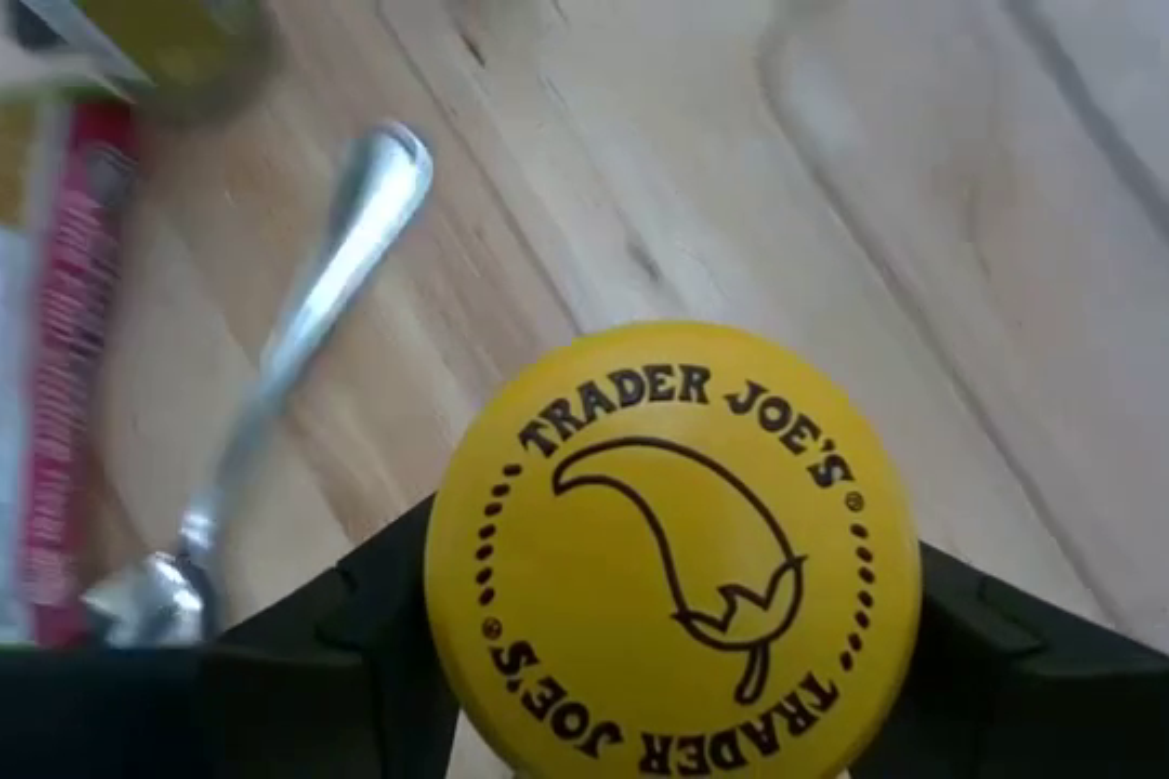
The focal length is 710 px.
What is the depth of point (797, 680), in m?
0.07
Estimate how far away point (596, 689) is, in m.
0.07
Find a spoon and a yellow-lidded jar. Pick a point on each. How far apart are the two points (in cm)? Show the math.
Spoon: at (269, 371), depth ≈ 18.1 cm
Yellow-lidded jar: at (670, 548), depth ≈ 6.9 cm
Difference in the image plane ≈ 9.0 cm
Depth difference = 18.1 - 6.9 = 11.2 cm
Straight-line distance = √(difference in the image plane² + depth difference²) = √(9.0² + 11.2²) = 14.4 cm
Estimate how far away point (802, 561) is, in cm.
6.9
